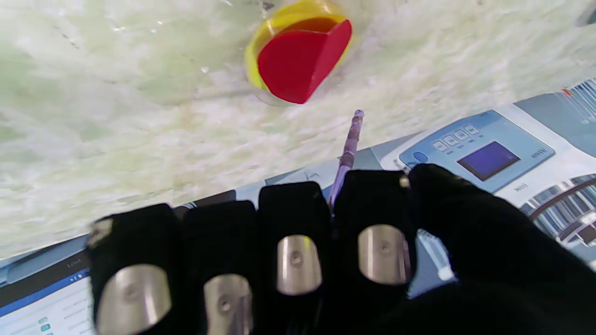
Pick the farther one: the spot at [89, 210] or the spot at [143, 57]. spot at [89, 210]
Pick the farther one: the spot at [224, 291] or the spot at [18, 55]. spot at [18, 55]
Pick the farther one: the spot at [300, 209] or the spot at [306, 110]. spot at [306, 110]
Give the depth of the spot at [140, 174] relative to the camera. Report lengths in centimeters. 26.3
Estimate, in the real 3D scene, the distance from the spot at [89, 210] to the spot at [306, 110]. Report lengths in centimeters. 27.7
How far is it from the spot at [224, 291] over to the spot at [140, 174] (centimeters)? 25.5
